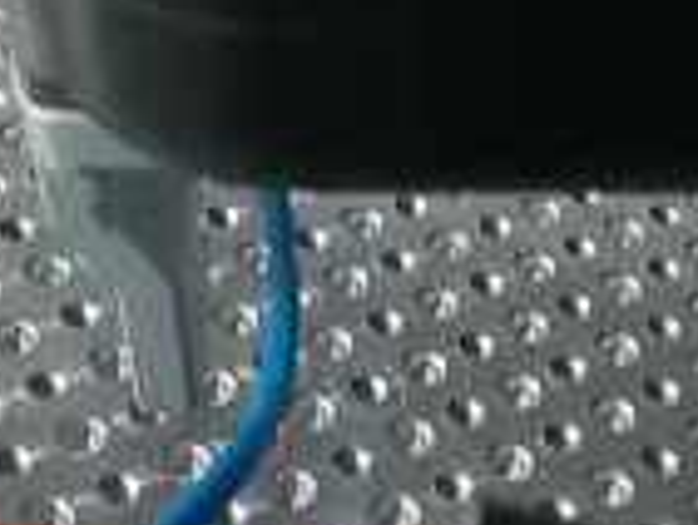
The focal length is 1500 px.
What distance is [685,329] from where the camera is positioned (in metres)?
0.329

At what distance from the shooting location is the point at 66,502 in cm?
26.7

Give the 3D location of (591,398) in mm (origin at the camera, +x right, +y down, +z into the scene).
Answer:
(50, 28, 308)

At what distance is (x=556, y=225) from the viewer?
34.7 cm

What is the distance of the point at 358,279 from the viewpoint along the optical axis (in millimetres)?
324

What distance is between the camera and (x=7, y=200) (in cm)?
32.2

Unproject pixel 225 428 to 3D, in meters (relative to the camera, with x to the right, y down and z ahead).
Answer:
(-0.024, 0.032, 0.285)

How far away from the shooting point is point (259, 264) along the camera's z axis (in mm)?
322

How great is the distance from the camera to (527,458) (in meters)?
0.294

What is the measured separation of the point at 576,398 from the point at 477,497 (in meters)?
0.037

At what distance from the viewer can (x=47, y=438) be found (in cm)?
27.7

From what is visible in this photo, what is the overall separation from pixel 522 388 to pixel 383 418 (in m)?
0.033

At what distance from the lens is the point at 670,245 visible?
348 millimetres

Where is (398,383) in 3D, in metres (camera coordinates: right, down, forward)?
(0.010, 0.024, 0.302)
